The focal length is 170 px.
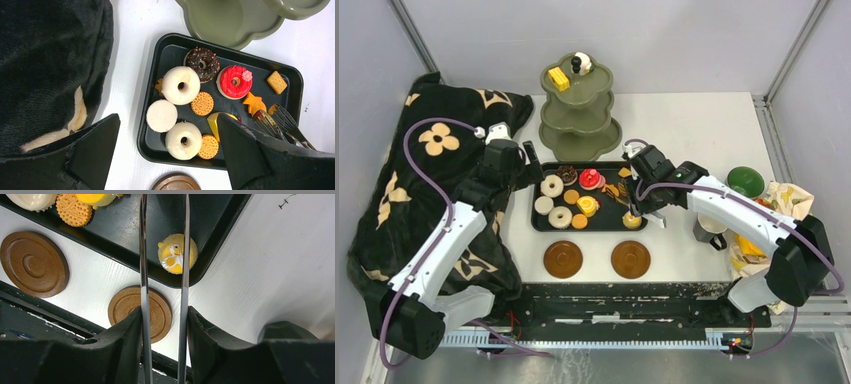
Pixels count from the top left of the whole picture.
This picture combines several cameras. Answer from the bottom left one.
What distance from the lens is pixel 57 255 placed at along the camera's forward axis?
261mm

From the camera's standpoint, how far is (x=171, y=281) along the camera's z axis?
0.245 metres

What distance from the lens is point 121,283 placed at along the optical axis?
27.7cm

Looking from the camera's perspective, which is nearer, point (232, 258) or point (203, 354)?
point (203, 354)

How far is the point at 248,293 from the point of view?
258 millimetres

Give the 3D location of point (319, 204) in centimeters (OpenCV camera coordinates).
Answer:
(18.5, -10.3, 20.6)

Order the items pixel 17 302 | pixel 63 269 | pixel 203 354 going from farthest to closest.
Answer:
pixel 17 302 → pixel 63 269 → pixel 203 354

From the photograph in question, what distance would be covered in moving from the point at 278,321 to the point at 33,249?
40.0 centimetres

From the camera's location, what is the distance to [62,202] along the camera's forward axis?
22.7cm

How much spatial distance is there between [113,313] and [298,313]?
296 millimetres

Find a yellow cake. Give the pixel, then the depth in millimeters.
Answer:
(177, 253), 213 millimeters

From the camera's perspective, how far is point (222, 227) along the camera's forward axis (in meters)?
0.218

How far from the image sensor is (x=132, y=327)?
0.096 meters

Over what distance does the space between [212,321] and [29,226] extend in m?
0.322

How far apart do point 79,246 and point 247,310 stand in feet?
0.919

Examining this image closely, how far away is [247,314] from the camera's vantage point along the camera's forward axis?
0.271 meters

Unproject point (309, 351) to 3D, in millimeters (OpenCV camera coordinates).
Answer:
(28, 12, 33)

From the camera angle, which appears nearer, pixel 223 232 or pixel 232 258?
pixel 223 232
